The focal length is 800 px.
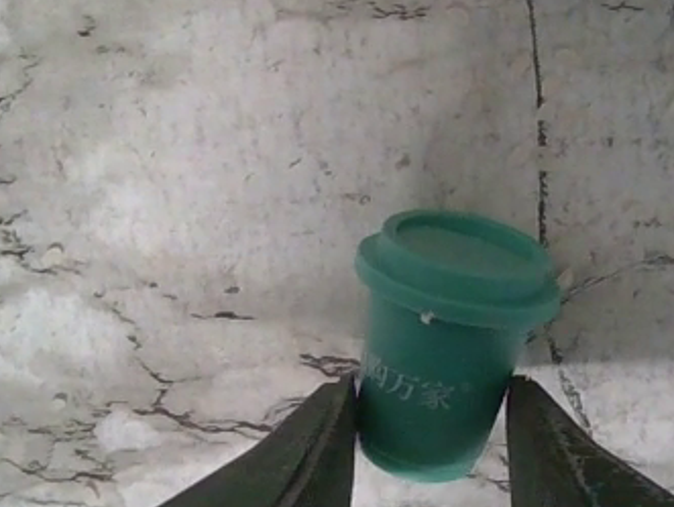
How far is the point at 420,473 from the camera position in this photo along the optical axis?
0.141 m

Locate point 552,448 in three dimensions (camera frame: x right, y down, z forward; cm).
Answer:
(2.9, 2.6, 10.3)

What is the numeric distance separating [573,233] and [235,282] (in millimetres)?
71

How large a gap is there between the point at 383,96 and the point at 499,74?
2.3cm

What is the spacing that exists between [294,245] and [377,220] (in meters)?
0.018

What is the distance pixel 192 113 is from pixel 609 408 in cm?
10.4

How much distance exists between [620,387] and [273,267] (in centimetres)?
7.5

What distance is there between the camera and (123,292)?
0.589ft

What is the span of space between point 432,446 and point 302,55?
8.1cm

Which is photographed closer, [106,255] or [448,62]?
[448,62]

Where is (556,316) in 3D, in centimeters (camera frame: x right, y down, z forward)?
(4.4, 1.2, 15.5)

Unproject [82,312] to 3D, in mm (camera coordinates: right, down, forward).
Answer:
(-55, 13, 183)

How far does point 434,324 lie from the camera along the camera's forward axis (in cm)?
12.7

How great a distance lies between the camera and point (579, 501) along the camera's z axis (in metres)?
0.085

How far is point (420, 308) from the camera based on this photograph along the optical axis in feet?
0.412

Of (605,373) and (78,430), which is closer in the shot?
(605,373)

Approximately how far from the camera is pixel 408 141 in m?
0.159

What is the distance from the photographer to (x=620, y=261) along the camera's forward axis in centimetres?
15.0

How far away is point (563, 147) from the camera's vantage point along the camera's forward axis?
0.496 ft

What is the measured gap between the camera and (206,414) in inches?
6.97

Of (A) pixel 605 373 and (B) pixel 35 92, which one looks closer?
(A) pixel 605 373
